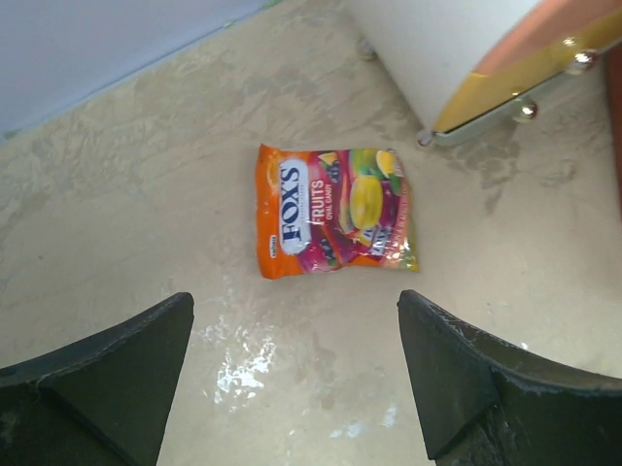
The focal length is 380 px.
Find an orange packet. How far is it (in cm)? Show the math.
Position in the image: (333, 208)
Opposite edges: (256, 212), (411, 204)
Span in the image = sqrt((411 - 256)**2 + (212 - 204)**2) = 155 px
Real span ~ 15.3 cm
Depth = focal length * real span / span in the image = 380 * 15.3 / 155 = 37.5 cm
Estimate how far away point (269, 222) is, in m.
0.374
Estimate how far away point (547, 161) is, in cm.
42.2
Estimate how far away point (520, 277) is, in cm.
39.8
